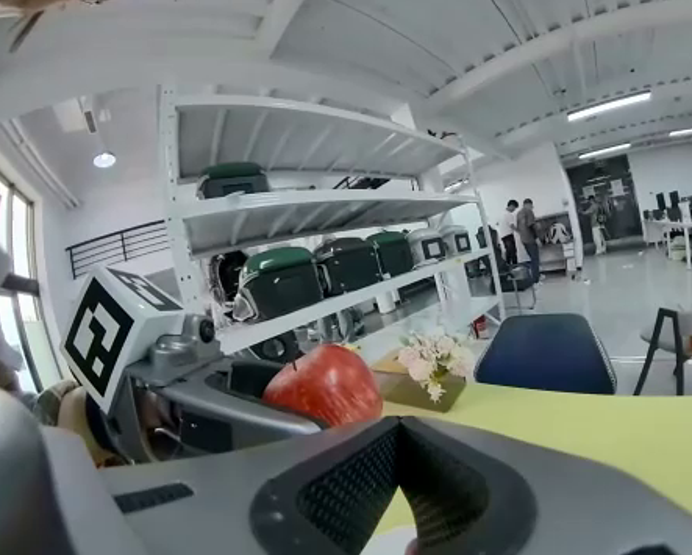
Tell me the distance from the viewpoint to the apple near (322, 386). 0.13 meters
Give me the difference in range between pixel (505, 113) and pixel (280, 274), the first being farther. 1.86 meters
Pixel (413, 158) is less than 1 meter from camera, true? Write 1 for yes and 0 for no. 0
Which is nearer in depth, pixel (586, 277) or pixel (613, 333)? pixel (613, 333)
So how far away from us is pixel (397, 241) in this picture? 1.32 meters
